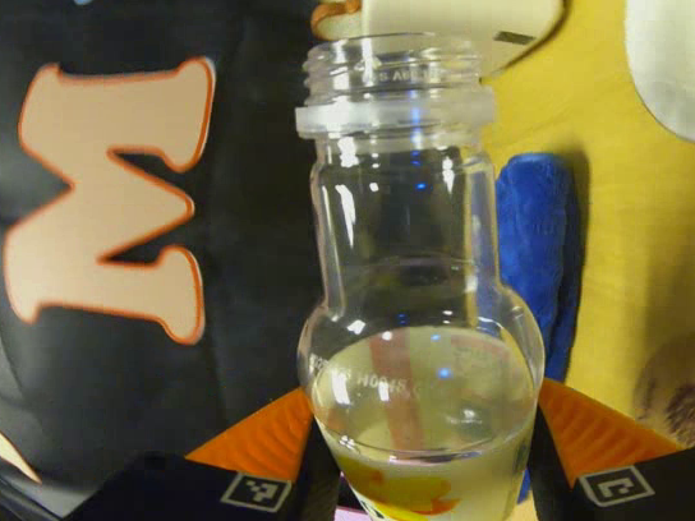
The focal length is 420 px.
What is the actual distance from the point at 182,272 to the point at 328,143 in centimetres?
46.3

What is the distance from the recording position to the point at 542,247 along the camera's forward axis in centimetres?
23.6

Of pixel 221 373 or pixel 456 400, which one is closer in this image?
pixel 456 400

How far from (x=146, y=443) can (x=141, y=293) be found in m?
0.28

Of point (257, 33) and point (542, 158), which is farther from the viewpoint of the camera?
point (257, 33)

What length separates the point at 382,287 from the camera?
0.09m

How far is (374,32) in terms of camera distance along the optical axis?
321mm

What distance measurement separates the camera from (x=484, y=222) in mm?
89

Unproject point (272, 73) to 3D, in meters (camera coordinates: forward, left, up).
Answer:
(0.465, 0.105, 0.263)

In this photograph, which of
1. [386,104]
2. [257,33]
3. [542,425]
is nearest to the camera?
[386,104]

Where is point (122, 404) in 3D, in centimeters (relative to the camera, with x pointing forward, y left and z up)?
(51.9, 34.9, -25.5)

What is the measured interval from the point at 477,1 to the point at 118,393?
2.278ft

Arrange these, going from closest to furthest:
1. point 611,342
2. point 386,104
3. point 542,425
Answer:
point 386,104 < point 542,425 < point 611,342

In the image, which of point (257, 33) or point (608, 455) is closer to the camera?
point (608, 455)

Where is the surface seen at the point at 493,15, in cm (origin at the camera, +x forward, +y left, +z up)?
(25.2, -10.8, 21.7)

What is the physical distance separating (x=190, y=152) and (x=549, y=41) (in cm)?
43.3

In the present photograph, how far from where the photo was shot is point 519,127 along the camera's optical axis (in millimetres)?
361

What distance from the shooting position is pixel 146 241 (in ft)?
1.60

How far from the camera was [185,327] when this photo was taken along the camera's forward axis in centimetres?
50.2

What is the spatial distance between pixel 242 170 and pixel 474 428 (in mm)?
452

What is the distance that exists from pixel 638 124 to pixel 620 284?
0.355ft

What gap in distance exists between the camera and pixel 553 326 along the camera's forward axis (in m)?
0.24

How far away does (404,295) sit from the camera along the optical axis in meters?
0.09
